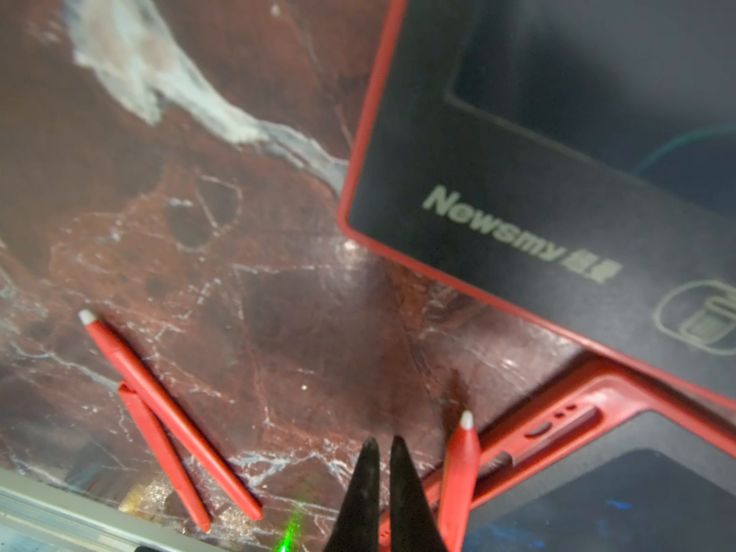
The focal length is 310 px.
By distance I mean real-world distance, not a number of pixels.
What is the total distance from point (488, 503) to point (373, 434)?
44 mm

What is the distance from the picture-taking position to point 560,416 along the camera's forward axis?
0.08 metres

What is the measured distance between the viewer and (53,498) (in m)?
0.23

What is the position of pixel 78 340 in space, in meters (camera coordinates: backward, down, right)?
(-0.114, 0.021, -0.102)

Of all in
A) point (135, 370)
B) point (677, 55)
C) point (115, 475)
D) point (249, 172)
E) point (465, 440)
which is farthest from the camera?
point (115, 475)

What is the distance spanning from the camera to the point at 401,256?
62 millimetres

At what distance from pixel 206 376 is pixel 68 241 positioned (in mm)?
53

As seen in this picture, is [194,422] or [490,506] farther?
[194,422]

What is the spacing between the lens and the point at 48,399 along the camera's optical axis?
0.474 feet

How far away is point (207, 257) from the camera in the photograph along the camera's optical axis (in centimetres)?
8.1

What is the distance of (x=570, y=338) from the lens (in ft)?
0.21

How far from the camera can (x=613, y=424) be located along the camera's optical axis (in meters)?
0.07

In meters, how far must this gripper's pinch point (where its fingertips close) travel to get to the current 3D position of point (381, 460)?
0.02

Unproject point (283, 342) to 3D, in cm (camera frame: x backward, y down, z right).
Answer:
(-9.0, 1.8, -2.4)

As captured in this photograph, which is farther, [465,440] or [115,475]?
[115,475]

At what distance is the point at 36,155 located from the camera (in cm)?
7.7

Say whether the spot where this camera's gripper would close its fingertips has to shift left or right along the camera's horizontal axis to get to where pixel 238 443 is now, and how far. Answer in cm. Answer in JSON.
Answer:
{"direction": "left", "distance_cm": 5.6}

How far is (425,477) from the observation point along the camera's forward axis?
4.28 inches

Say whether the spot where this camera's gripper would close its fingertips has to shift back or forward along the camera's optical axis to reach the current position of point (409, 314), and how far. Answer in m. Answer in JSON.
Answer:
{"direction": "back", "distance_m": 0.021}

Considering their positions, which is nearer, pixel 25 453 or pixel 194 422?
pixel 194 422

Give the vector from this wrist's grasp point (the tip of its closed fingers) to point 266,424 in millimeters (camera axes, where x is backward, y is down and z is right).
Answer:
(-19, 1, -41)

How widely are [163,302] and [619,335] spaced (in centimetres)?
11.5

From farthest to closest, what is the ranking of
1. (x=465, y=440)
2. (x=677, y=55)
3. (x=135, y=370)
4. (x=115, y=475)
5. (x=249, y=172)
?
(x=115, y=475) → (x=135, y=370) → (x=465, y=440) → (x=249, y=172) → (x=677, y=55)

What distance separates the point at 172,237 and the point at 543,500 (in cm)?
12.8

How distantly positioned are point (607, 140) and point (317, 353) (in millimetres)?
78

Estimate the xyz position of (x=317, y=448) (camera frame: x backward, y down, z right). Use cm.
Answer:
(-11.4, 5.9, -1.8)

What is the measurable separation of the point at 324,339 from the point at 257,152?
0.153 ft
